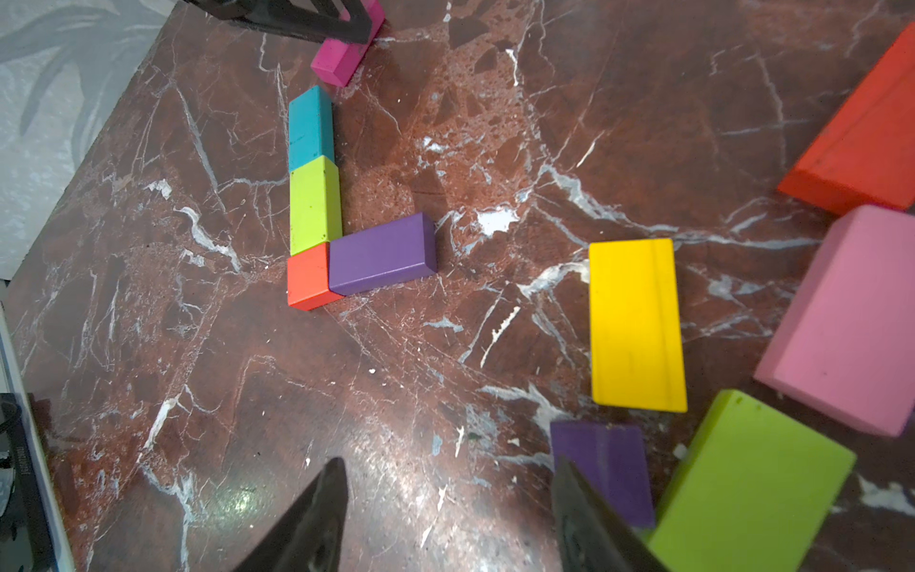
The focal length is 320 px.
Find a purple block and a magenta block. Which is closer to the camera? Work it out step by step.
Purple block: pixel (379, 257), depth ≈ 17.2 cm
Magenta block: pixel (338, 58), depth ≈ 23.0 cm
Depths: 17.2 < 23.0
Closer to the camera: purple block
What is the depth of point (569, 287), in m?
0.145
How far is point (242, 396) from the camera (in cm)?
20.6
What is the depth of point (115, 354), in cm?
27.5
